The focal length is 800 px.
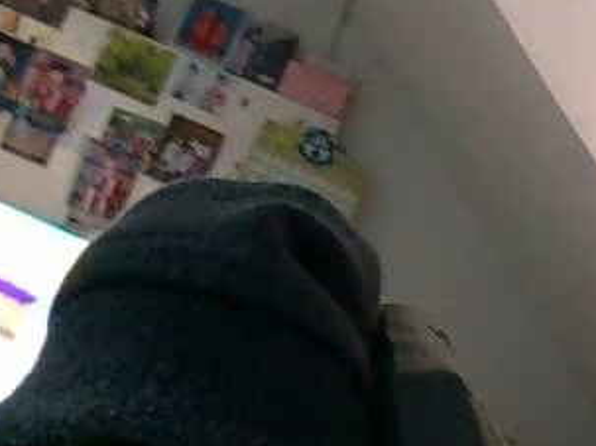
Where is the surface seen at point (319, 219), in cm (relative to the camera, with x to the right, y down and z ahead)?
(0.2, 0.0, 8.1)

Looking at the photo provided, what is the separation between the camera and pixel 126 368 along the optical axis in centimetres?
6.2

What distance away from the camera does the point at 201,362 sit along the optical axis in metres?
0.062

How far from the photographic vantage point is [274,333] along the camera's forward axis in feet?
0.219

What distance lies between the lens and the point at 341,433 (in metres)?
0.063

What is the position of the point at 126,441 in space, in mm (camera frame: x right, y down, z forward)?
(-13, 17, 58)

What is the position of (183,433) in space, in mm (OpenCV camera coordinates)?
(-9, 16, 58)

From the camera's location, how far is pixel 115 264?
0.232 ft

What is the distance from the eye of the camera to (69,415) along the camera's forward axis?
60 mm

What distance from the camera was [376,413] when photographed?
0.229 feet

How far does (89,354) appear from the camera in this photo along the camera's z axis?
0.065m

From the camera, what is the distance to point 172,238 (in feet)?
0.233
